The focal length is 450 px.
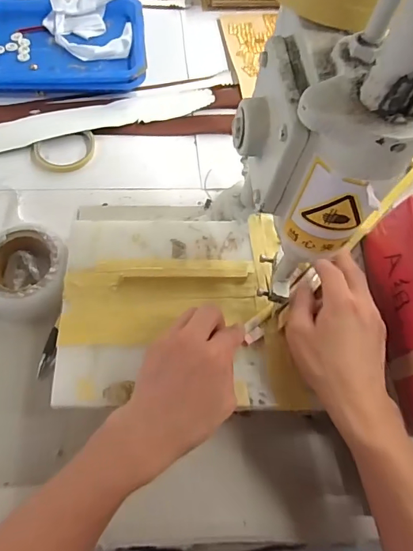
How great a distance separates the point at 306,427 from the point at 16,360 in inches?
12.11

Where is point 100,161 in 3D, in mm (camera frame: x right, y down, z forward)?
(-153, -165, 606)

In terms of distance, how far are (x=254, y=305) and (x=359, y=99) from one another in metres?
0.268

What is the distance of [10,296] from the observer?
46.1cm

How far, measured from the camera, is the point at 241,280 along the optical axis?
485 mm

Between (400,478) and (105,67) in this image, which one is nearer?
(400,478)

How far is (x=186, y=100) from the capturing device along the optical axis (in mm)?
666

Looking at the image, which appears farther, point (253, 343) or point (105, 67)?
point (105, 67)

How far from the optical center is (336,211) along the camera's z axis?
0.979 ft

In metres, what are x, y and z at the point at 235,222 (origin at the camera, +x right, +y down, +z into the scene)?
(0.031, -0.064, 0.516)

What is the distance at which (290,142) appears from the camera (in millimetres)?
268

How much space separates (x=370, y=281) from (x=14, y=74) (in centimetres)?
57.3

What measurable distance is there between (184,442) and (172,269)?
0.570ft

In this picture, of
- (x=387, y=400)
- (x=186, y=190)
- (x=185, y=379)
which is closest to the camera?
(x=185, y=379)

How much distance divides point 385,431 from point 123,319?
0.241 m

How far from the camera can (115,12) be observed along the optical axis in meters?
0.697

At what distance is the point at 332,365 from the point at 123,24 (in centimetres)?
63.1

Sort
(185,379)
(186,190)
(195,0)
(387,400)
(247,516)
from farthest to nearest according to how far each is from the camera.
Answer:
(195,0) > (186,190) > (247,516) > (387,400) > (185,379)

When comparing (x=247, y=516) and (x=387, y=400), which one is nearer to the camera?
(x=387, y=400)

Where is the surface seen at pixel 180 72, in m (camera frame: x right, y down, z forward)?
(-0.044, -0.340, 0.697)

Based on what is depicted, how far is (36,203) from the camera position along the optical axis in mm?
552

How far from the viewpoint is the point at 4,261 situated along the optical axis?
494 mm

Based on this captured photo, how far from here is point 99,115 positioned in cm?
62.6
